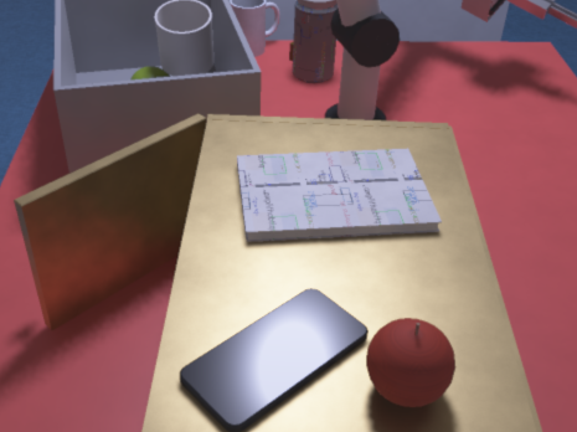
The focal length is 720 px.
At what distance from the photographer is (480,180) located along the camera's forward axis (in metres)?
1.053

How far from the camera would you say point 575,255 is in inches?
36.62

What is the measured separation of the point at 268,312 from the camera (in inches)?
23.11

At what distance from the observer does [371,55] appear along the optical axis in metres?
1.014

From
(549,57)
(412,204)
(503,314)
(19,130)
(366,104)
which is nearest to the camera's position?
(503,314)

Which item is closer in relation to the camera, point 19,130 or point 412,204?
point 412,204

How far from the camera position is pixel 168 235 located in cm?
86.7

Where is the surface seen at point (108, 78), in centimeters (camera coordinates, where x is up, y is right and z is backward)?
(23.9, -31.4, -125.2)

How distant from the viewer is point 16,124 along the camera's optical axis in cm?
264.6

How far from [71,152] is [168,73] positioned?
260 millimetres

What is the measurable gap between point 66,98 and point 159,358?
462 mm

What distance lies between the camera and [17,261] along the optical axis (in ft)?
2.901

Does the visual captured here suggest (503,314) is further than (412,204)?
No

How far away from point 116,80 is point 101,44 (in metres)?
0.066

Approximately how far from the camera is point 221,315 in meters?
0.582

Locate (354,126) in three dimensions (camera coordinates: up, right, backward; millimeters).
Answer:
(102, 74, -818)

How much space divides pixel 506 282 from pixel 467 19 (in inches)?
39.06
